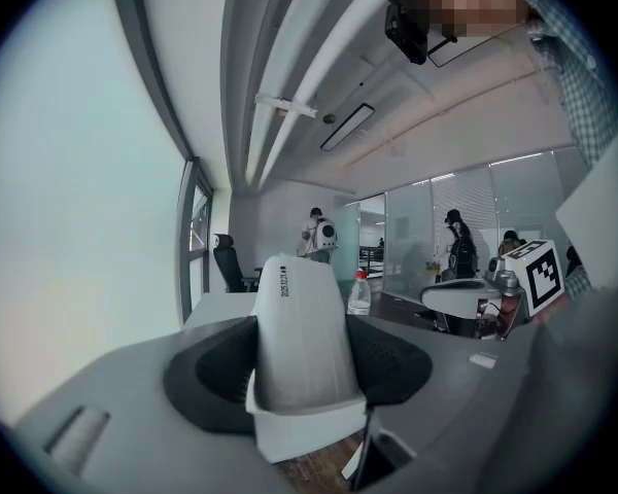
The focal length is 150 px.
Question: Looking at this photo, what's the depth of the spot at (431, 177)? Reply in plain English.
Answer: The spot at (431, 177) appears at a camera distance of 7.6 feet.

Question: Looking at this photo, what's the depth of the spot at (382, 285)? Reply in plain English.
Answer: The spot at (382, 285) appears at a camera distance of 11.1 feet.

Question: Looking at this photo, what's the depth of the spot at (278, 236)? Reply in plain English.
Answer: The spot at (278, 236) appears at a camera distance of 10.6 feet.

Question: Looking at this photo, what's the depth of the spot at (222, 261)? Reply in plain English.
Answer: The spot at (222, 261) appears at a camera distance of 4.8 feet.

